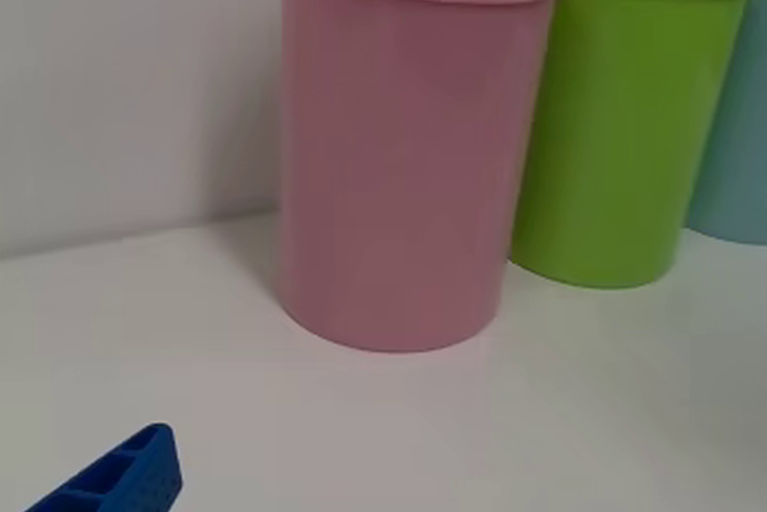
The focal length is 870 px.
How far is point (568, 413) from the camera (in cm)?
48.3
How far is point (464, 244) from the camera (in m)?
0.493
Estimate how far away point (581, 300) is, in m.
0.593
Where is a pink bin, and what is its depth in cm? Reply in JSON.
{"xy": [406, 100], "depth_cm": 43.7}
